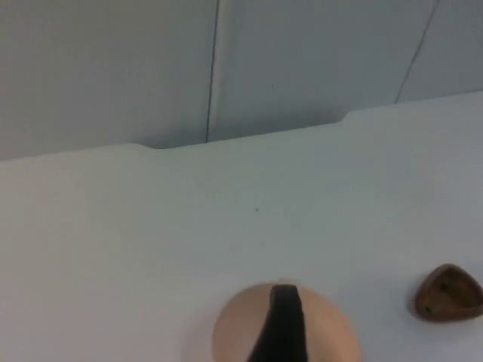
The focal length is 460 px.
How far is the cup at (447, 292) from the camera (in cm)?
60.3
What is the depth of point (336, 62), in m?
0.794
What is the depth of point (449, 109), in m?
0.941
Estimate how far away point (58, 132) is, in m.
0.680
